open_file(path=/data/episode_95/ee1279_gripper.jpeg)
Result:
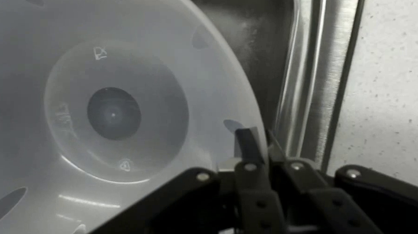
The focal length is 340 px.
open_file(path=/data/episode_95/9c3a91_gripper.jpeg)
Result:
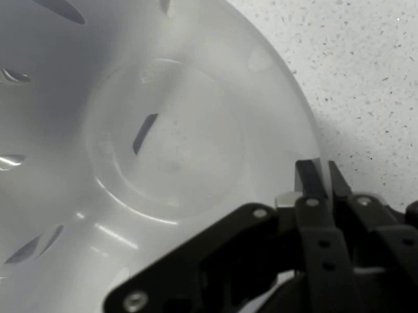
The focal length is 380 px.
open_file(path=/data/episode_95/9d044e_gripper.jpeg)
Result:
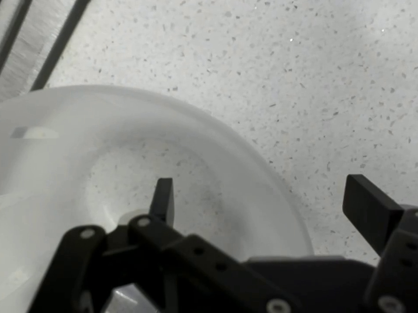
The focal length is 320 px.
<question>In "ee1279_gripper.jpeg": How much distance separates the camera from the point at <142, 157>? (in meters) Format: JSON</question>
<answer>{"value_m": 0.245}</answer>
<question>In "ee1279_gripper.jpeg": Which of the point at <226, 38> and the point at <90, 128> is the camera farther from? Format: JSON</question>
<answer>{"value": "point at <226, 38>"}</answer>
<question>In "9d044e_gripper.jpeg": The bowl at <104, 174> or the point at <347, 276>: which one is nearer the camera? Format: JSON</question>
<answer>{"value": "point at <347, 276>"}</answer>
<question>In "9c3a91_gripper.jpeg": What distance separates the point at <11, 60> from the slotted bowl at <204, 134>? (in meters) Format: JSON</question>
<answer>{"value_m": 0.109}</answer>
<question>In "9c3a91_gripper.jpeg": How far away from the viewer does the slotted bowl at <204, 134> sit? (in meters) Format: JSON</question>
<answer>{"value_m": 0.238}</answer>
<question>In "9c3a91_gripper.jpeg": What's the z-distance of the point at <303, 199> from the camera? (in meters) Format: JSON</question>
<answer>{"value_m": 0.126}</answer>
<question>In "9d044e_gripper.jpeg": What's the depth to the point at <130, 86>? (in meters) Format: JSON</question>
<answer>{"value_m": 0.210}</answer>
